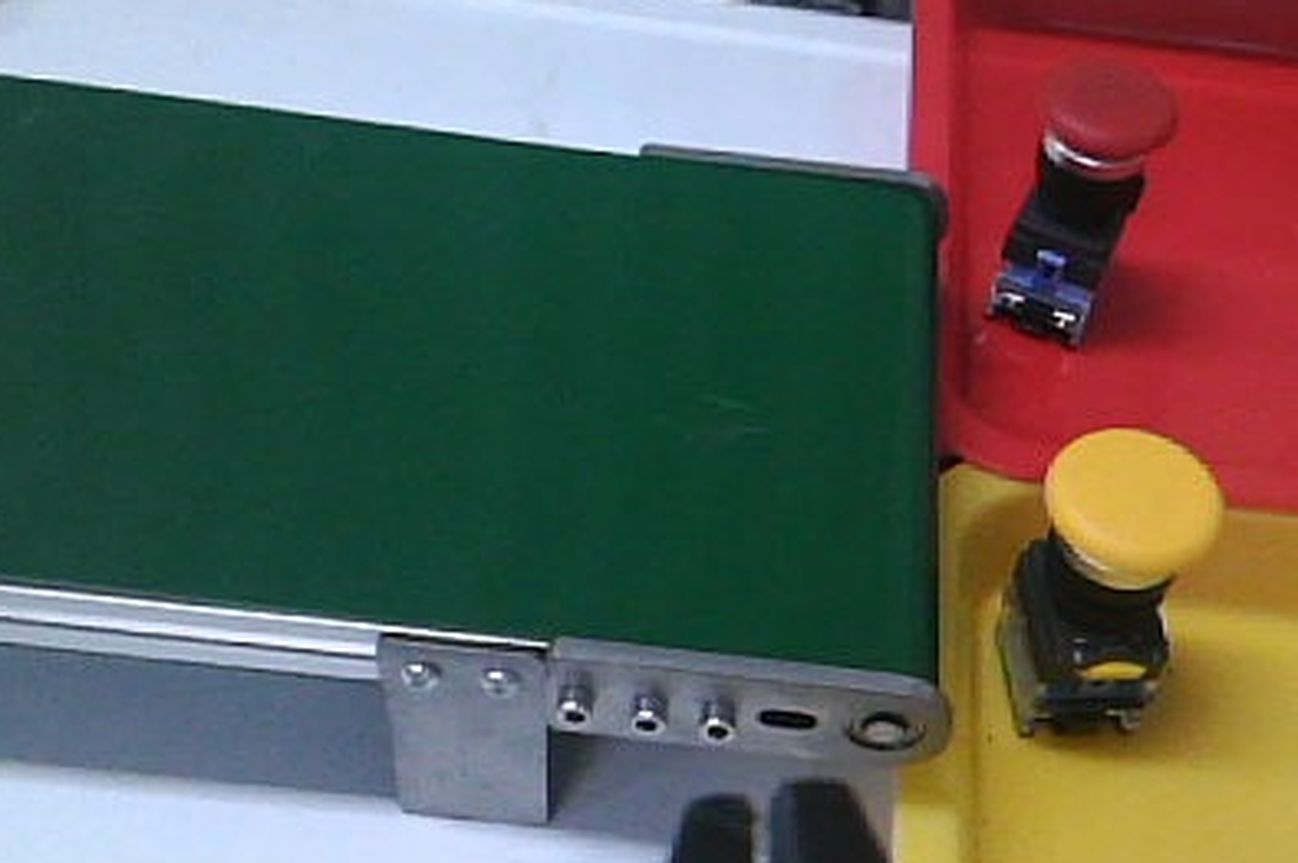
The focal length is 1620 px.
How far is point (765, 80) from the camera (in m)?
0.552
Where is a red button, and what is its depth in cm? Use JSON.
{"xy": [1111, 110], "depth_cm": 43.1}
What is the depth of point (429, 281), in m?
0.377
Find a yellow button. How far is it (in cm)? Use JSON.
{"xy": [1134, 499], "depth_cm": 34.5}
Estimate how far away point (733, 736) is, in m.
0.325
